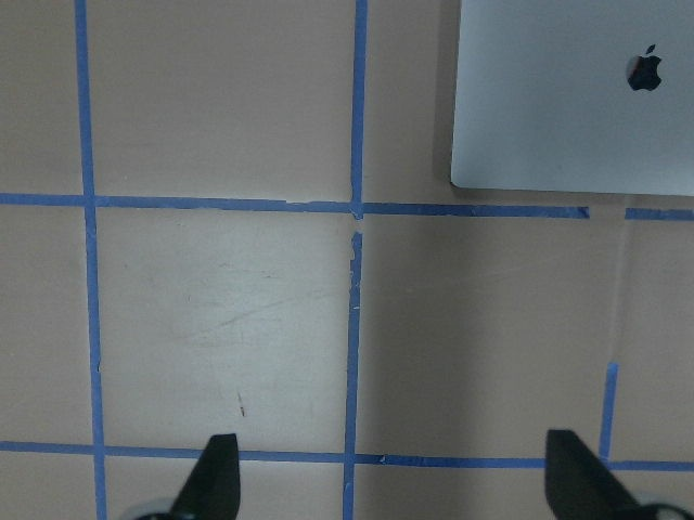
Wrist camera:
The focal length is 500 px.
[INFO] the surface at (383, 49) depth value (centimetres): 42.8
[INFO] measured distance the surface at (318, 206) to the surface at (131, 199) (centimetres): 16.5
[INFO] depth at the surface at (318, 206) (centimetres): 44.7
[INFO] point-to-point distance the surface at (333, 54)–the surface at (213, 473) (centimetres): 38.1
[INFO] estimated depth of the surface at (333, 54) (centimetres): 42.8
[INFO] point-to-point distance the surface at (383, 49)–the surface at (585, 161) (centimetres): 20.1
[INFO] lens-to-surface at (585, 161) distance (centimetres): 43.9
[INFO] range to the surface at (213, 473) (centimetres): 12.2
